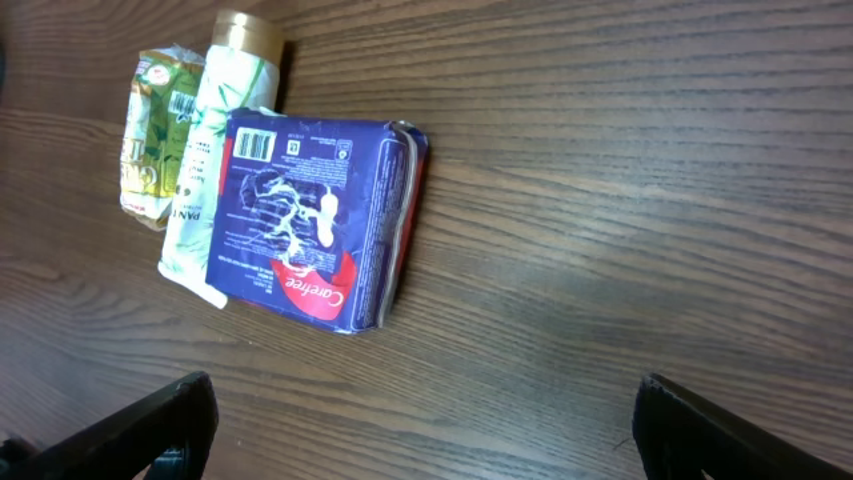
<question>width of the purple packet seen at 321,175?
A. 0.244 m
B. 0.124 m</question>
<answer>B. 0.124 m</answer>
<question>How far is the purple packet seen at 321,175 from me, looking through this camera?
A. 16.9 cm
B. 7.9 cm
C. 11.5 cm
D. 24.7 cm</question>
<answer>D. 24.7 cm</answer>
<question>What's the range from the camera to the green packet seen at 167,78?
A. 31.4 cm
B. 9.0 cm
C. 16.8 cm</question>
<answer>A. 31.4 cm</answer>
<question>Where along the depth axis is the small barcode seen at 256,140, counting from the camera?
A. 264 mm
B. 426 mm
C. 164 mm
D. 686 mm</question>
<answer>A. 264 mm</answer>
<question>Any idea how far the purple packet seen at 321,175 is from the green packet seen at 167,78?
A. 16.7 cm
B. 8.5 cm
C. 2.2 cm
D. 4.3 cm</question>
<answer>A. 16.7 cm</answer>
